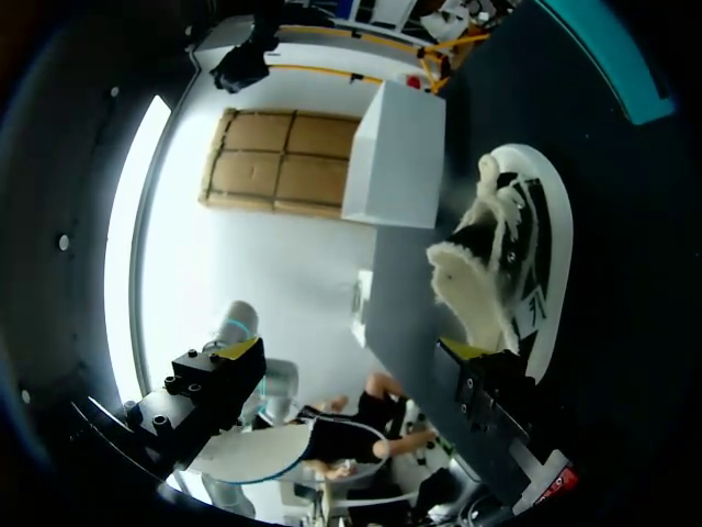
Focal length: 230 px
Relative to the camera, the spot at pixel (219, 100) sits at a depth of 57.2 inches.
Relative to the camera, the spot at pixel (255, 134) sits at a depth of 56.5 inches.
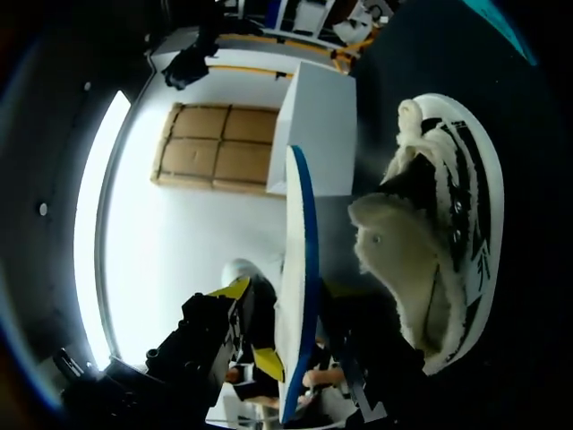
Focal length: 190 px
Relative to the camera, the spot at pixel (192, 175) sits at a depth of 54.6 inches.
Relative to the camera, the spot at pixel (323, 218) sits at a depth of 19.4 inches.
